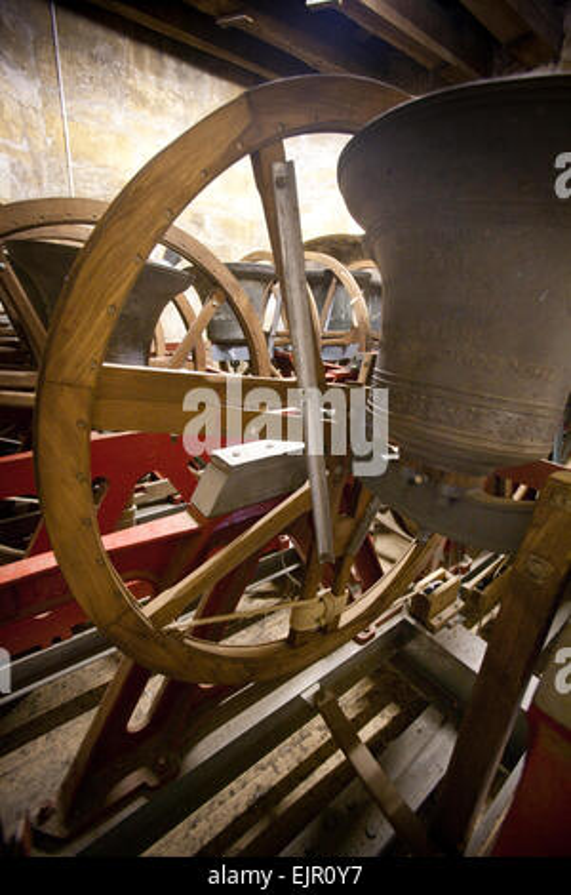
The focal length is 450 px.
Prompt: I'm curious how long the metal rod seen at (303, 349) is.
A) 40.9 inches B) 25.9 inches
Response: A)

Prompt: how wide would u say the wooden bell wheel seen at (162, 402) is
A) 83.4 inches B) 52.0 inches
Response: B)

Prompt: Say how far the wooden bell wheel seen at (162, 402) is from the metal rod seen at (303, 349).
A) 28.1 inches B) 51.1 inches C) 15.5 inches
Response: C)

